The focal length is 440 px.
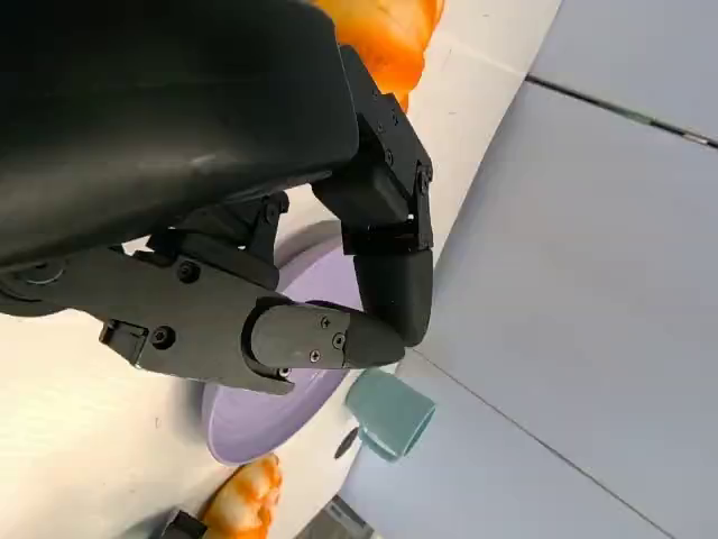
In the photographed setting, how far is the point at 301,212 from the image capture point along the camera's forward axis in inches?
10.55

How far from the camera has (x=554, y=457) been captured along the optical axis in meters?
0.56

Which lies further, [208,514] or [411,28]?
[208,514]

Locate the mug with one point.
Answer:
(387, 416)

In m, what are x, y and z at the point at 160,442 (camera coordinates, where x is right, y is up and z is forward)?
(-0.128, -0.108, 0.276)

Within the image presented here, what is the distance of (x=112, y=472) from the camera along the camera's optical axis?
0.25 m

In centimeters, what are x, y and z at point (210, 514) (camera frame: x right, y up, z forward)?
(-13.2, -20.9, 37.4)

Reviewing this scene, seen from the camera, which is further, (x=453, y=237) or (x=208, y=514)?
(x=453, y=237)

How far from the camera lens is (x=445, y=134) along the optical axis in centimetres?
39.1

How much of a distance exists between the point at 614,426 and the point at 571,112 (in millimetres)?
355

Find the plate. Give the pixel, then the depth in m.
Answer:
[264,409], 0.364 m

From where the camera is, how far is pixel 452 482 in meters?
0.67

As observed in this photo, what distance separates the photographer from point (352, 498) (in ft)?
2.75

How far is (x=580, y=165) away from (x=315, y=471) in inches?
20.42

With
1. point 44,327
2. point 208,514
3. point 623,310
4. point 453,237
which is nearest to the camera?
point 44,327

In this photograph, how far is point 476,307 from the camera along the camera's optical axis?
581mm

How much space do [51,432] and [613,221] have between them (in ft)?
1.61

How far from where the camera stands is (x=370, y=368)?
56.9 cm

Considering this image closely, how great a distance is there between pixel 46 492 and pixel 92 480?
2.6 centimetres
